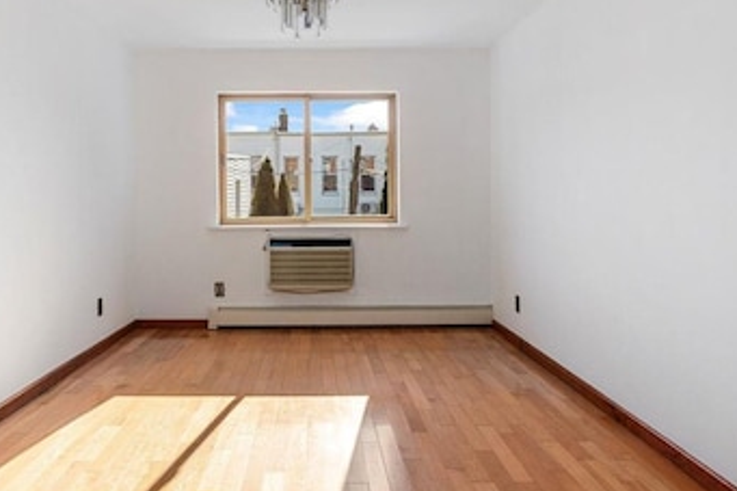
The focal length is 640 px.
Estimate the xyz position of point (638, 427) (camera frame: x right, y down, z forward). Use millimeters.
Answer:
(1164, 780, 2971)

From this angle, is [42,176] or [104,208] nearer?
[42,176]

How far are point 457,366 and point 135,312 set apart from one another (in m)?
2.69

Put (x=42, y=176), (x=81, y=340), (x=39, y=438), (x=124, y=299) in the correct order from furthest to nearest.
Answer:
(x=124, y=299) → (x=81, y=340) → (x=42, y=176) → (x=39, y=438)

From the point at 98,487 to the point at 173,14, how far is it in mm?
2995

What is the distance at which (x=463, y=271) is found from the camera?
5.46 meters

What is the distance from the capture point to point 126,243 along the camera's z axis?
4975 millimetres

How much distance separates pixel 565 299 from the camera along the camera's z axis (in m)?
3.90

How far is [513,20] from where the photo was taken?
450cm

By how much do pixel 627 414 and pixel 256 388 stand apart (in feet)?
6.24

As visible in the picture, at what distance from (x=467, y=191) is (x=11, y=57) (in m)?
3.57

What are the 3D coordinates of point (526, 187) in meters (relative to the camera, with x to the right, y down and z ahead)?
(1.08, -0.42, 4.56)

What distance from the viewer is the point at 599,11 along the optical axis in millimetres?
3287

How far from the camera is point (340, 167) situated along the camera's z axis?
17.9 feet

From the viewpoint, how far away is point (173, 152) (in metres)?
5.18

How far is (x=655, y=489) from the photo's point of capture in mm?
2481

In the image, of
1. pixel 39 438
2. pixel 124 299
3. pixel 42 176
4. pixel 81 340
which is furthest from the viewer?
pixel 124 299

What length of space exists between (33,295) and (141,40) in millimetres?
2331

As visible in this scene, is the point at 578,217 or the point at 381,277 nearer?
the point at 578,217

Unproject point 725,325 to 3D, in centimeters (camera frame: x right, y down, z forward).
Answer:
(124, 27, 238)

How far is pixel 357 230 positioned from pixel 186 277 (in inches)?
58.0

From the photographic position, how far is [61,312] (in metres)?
3.77
